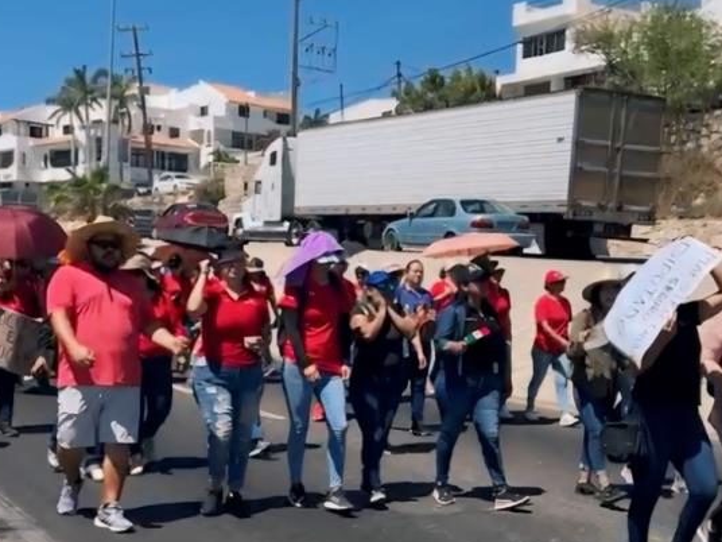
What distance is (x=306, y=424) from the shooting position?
740 centimetres

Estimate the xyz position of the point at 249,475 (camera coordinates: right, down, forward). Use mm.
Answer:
(-814, 1493, 8642)

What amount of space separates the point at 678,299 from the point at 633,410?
2.19 metres

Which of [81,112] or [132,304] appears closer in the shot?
[132,304]

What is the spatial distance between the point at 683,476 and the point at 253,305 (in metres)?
2.77

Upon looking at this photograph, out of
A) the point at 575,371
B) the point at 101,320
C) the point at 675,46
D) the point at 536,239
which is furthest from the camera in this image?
the point at 675,46

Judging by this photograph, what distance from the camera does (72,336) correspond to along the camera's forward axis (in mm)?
6344

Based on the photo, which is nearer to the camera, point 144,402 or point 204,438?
point 144,402

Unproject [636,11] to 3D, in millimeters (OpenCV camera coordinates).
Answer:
(10096, -9518, 44343)

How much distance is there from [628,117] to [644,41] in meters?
16.7

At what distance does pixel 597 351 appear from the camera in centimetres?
666

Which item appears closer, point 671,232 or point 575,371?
point 575,371

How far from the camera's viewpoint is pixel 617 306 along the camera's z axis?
13.9 feet

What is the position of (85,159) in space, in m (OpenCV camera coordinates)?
(-16.21, -6.54, 69.39)

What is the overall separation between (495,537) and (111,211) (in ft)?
20.4

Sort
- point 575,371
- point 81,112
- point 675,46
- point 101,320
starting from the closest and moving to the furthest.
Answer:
1. point 101,320
2. point 575,371
3. point 675,46
4. point 81,112

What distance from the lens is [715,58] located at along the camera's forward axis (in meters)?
37.0

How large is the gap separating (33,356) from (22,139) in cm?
6467

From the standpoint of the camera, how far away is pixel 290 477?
310 inches

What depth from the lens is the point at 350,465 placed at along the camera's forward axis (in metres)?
9.07

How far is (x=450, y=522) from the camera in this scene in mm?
7183

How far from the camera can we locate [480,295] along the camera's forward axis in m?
7.78

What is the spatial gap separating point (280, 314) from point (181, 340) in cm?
70
